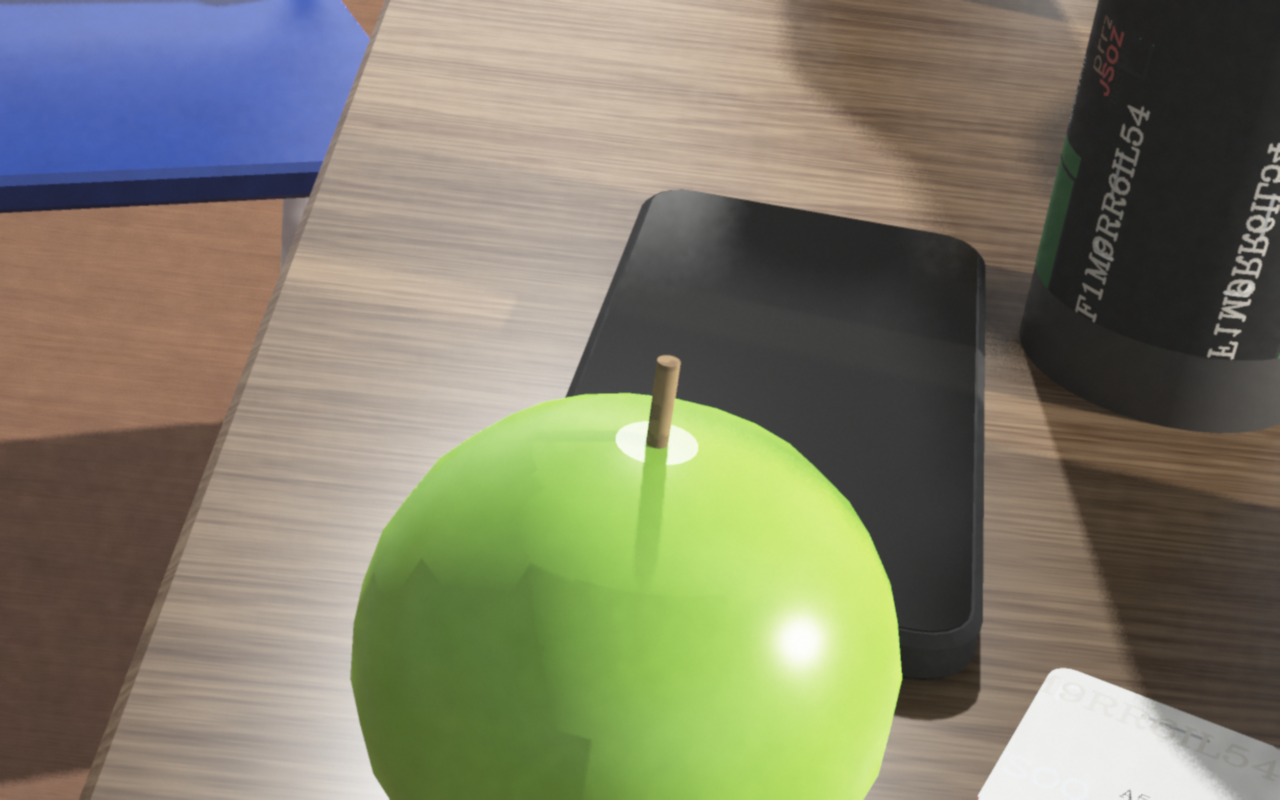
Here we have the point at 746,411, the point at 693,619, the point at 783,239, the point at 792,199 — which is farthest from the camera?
the point at 792,199

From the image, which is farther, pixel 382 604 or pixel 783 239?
pixel 783 239

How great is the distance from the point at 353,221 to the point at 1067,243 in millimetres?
137

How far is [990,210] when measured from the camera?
43.3 cm

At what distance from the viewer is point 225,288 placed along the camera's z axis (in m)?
2.306

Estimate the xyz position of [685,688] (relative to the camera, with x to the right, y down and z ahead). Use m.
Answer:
(0.005, 0.029, 0.199)

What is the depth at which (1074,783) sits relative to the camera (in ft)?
0.866

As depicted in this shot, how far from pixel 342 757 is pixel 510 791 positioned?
0.056 metres

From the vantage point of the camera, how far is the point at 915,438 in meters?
0.325

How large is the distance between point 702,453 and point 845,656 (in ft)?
0.087

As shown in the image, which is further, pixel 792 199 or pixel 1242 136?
pixel 792 199

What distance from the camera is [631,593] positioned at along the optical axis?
0.657 ft

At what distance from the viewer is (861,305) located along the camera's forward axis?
1.199 feet

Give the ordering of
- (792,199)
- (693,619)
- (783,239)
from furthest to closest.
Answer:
1. (792,199)
2. (783,239)
3. (693,619)

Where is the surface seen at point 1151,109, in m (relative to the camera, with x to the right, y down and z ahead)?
(0.086, -0.049, 0.335)

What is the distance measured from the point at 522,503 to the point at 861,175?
249 mm

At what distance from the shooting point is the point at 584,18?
20.15 inches

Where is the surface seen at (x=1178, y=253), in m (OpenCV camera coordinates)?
(0.093, -0.025, 0.341)

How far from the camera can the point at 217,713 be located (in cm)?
25.7

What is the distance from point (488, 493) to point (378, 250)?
176 millimetres

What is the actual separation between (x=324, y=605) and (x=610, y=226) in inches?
5.66

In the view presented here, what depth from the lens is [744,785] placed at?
0.663 feet
